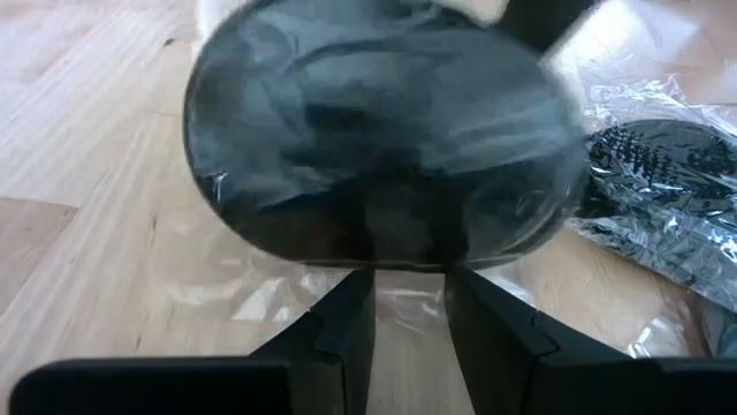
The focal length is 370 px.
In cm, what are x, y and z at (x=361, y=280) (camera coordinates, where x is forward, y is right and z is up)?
(9.2, -0.3, -1.7)

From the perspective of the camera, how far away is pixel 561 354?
0.058 metres

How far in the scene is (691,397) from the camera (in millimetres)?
36

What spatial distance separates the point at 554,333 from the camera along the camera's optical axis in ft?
0.214

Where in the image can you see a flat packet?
[374,145]

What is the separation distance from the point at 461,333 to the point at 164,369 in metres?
0.071

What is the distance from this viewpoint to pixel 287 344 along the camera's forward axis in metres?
0.062

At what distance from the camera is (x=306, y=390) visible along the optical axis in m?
0.042

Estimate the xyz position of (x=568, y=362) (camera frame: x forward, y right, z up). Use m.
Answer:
(0.054, 0.029, -0.022)

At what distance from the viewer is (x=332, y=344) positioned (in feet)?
0.204

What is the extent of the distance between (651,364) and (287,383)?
1.41 inches

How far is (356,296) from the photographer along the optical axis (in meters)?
0.083

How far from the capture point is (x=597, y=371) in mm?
44
